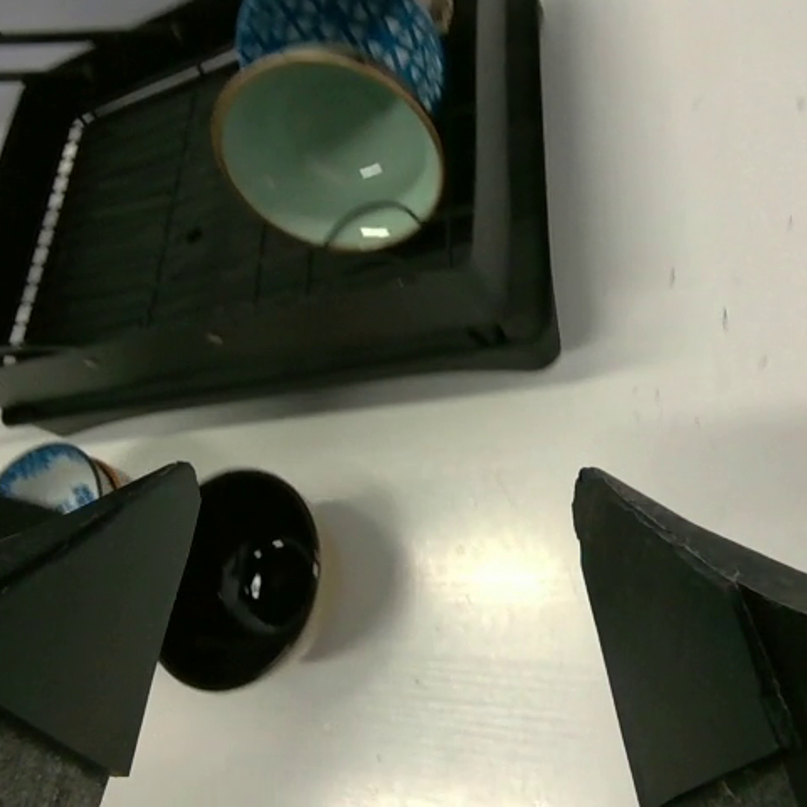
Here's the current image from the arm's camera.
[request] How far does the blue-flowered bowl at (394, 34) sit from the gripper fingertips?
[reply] Approximately 29.2 cm.
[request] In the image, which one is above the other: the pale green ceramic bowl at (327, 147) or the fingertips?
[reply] The pale green ceramic bowl at (327, 147) appears above the fingertips in the image.
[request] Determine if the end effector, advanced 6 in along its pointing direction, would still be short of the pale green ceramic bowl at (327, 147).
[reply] yes
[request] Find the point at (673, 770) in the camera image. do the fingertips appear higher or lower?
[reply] The fingertips are higher in the camera image.
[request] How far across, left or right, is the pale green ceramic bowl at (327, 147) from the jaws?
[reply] Roughly 4.0 cm to the left.
